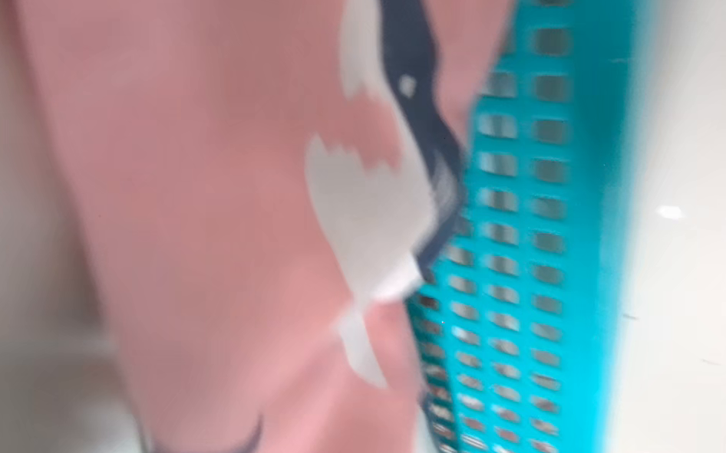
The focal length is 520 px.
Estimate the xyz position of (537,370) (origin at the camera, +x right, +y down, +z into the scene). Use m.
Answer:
(0.057, 0.043, 0.161)

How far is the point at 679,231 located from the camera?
145mm

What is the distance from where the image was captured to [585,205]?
0.125 m

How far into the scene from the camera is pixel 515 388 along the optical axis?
171 millimetres

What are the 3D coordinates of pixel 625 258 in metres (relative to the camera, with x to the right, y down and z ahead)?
(0.090, 0.010, 0.165)

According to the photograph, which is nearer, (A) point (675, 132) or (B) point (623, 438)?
(A) point (675, 132)

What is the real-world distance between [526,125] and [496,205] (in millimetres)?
25

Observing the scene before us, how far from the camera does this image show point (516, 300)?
0.496 ft

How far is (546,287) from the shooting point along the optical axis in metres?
0.143

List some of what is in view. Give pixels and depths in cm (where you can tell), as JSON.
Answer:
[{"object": "teal basket", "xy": [574, 229], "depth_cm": 12.9}, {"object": "pink shark-print shorts", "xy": [232, 151]}]

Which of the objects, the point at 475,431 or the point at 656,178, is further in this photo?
the point at 475,431

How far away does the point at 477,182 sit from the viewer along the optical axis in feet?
0.450

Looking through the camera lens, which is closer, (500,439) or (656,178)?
(656,178)

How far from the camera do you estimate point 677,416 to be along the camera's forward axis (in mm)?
194

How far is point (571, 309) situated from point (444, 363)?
0.181 feet

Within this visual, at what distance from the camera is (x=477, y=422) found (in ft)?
0.620

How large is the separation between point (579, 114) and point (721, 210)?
58mm
